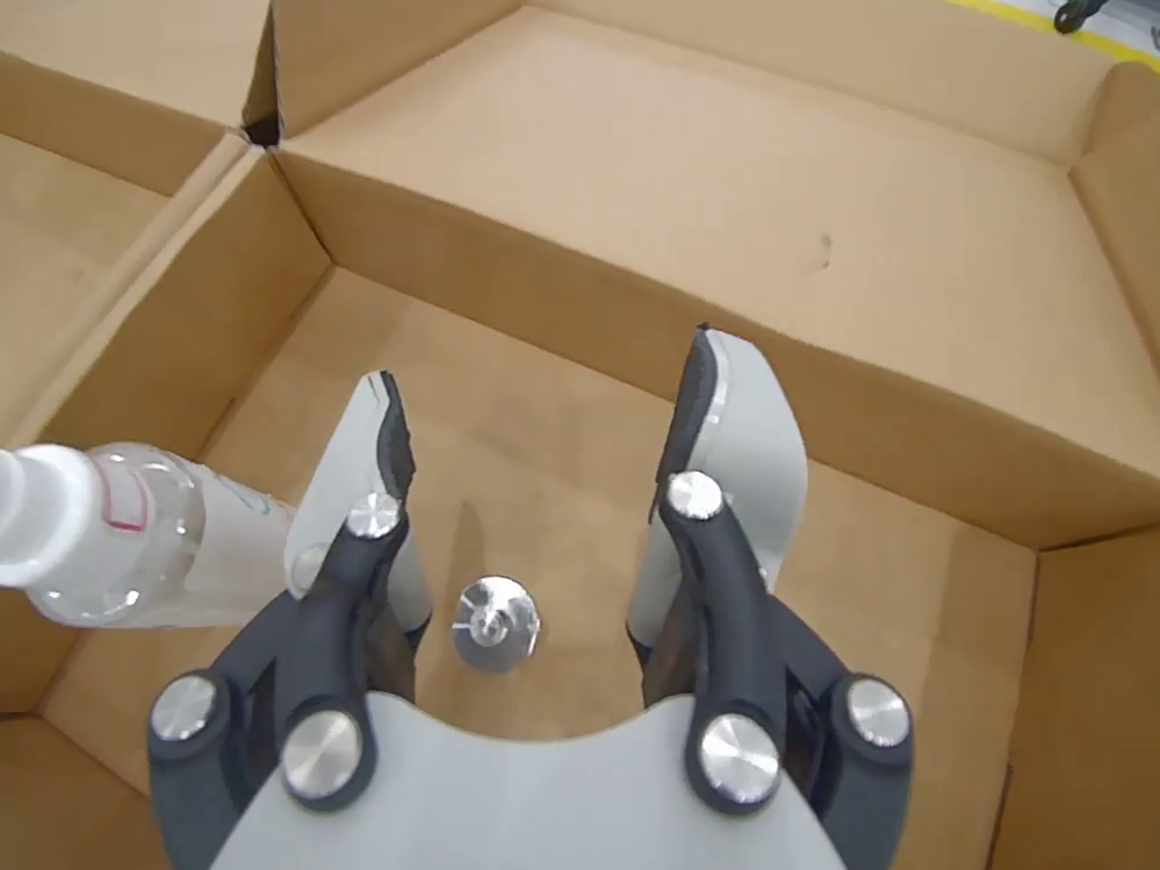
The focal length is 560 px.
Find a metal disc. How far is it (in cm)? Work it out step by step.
Location: (497, 623)
Endpoints: (484, 670), (509, 579)
Apparent span = √((509 − 484)² + (670 − 579)²) = 94 px
Physical span ≈ 2.4 cm
Distance from the camera = focal length × physical span ÷ apparent span = 560 × 2.4 ÷ 94 = 14.3 cm
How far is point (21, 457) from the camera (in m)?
0.093
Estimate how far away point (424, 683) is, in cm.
18.5
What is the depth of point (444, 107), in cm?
22.2
